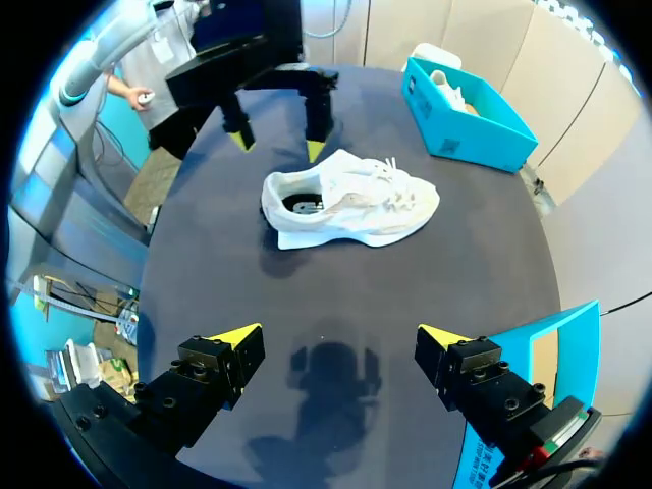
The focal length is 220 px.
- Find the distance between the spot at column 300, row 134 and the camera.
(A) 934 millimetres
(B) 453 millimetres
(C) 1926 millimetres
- B
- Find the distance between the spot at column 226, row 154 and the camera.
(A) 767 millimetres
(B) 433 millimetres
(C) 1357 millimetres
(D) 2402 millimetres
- B
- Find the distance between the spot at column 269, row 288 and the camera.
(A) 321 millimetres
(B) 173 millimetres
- A
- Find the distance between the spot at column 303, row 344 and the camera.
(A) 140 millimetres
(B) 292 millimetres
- B
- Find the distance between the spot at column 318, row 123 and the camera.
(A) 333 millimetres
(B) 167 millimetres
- B
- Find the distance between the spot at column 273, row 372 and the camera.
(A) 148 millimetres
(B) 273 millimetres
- B
